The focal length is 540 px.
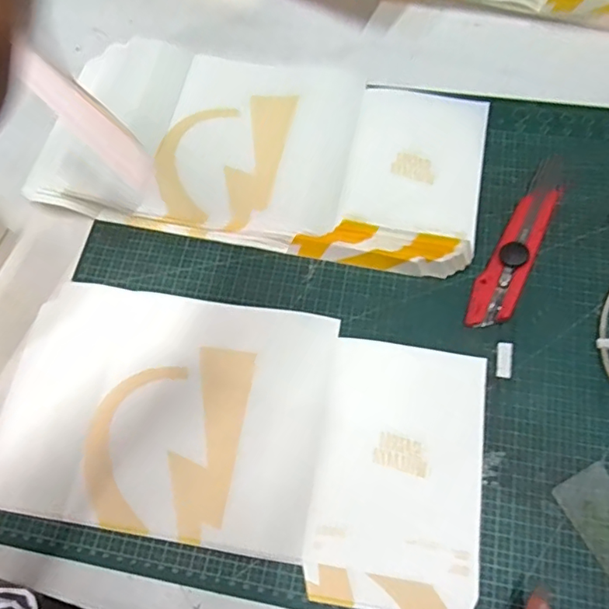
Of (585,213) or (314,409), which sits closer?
(314,409)

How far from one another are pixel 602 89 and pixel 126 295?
19.18 inches

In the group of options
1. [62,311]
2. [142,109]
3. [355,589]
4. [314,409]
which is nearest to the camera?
[355,589]

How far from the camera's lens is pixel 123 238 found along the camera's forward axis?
0.47 metres

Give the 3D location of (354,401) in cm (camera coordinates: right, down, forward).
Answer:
(3.7, 7.2, 39.7)

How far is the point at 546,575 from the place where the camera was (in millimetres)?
350

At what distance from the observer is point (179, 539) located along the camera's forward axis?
1.210 ft

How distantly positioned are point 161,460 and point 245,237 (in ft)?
0.62

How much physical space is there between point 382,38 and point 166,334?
370 millimetres

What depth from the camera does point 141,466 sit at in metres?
0.39

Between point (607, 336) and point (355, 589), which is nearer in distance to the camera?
point (355, 589)

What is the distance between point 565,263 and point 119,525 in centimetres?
39.6

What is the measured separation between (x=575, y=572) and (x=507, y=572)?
0.04 metres

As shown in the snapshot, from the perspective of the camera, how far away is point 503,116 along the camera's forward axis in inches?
19.58

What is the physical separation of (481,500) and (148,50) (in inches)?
19.62

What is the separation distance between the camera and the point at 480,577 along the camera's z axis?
1.155ft

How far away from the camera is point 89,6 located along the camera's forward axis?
1.965ft

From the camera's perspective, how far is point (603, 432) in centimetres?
38.4

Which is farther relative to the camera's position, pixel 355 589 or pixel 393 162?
pixel 393 162

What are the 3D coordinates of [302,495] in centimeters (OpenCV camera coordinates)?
(-0.1, 13.4, 37.6)

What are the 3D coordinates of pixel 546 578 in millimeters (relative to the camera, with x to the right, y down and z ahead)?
(157, 178, 349)

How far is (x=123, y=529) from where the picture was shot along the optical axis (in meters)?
0.38

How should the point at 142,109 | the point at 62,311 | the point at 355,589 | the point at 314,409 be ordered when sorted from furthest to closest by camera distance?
1. the point at 142,109
2. the point at 62,311
3. the point at 314,409
4. the point at 355,589
